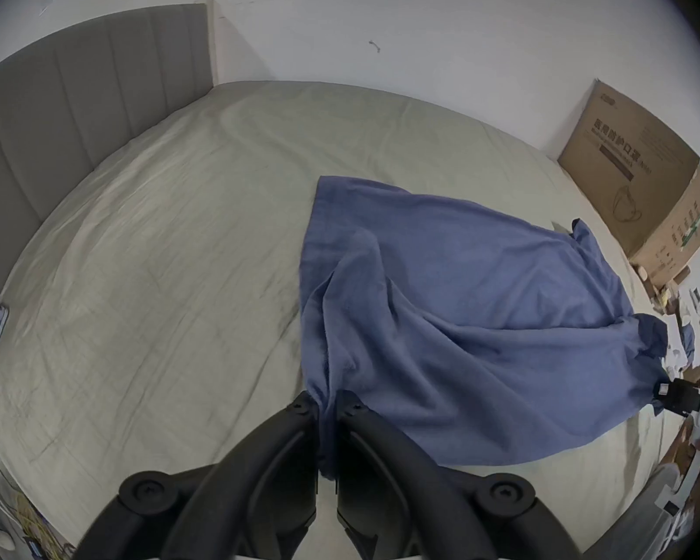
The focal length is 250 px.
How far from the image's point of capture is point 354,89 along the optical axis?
0.688m

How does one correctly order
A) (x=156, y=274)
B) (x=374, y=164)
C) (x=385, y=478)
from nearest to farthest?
(x=385, y=478)
(x=156, y=274)
(x=374, y=164)

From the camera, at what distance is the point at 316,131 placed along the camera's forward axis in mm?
404

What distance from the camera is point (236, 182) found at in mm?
285

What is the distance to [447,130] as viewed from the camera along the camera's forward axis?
55.5 cm

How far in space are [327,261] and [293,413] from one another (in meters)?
0.161

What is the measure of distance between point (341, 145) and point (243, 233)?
246 millimetres

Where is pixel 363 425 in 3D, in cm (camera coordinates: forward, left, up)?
(7.5, -0.5, -5.0)

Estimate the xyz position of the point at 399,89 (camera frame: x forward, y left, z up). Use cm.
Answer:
(74.0, -20.0, 70.6)

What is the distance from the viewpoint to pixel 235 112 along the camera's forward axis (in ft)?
1.457

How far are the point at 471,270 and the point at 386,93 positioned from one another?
786 millimetres

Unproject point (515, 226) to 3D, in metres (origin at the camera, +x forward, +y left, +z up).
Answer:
(0.321, -0.253, 0.082)

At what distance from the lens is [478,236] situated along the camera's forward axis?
29.0 cm

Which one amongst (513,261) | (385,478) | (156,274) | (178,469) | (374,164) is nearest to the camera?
(385,478)

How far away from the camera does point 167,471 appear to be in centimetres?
10.5

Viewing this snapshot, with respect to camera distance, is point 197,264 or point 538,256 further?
point 538,256

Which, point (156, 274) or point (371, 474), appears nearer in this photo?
point (371, 474)

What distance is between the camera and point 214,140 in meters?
0.352

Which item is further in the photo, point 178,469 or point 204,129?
point 204,129

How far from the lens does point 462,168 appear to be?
41.7cm

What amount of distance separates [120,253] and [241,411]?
225 mm

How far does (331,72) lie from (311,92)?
23.0cm

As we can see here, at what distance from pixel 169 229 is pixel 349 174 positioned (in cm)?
24.1
